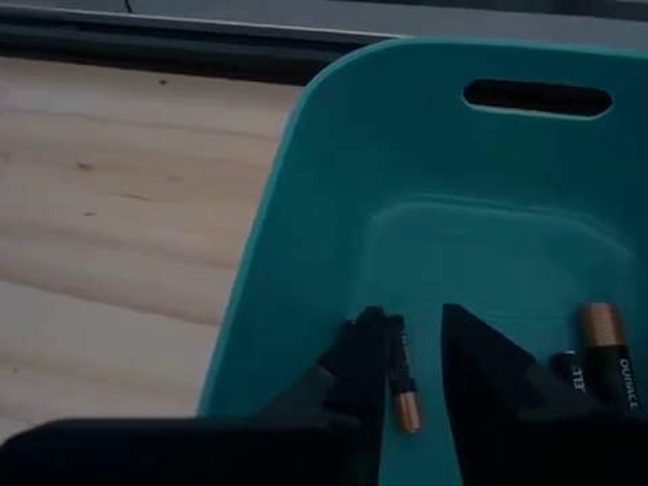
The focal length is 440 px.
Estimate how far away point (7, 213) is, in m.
0.223
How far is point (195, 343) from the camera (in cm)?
19.0
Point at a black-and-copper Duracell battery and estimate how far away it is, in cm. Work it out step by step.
Position in the image: (613, 386)
Edges: (585, 363), (628, 354)
Size in pixels = √((628 − 585)² + (363 − 354)²) = 44 px
True size ≈ 1.5 cm
Distance from the camera = focal length × true size / size in pixels = 440 × 1.5 / 44 = 15.0 cm
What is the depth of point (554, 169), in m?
0.172
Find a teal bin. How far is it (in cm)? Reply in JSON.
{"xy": [520, 213], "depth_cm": 19.3}
